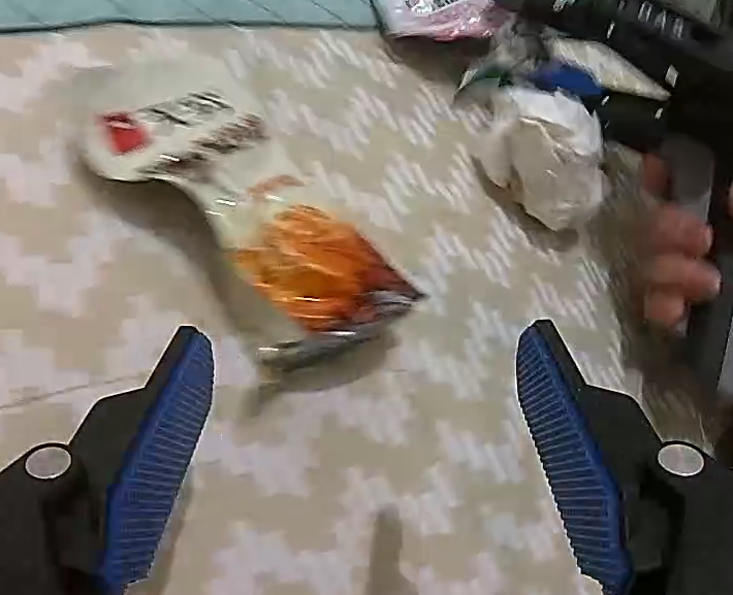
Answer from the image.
Between the snack wrapper at pixel x=274, y=215 and the pink packet at pixel x=434, y=8, the one that lies farther from the camera is the pink packet.
Judging by eye, point x=482, y=135 is 30.3 centimetres from the camera.
The distance separating the snack wrapper at pixel x=274, y=215 and point x=442, y=399 is roughly 8.7 centimetres.
The distance from the camera to point x=245, y=131 is 22.1 centimetres.
Point x=718, y=389 lies at roughly 23.5 centimetres from the camera.
Point x=543, y=315 lies at roughly 27.0 centimetres from the camera.
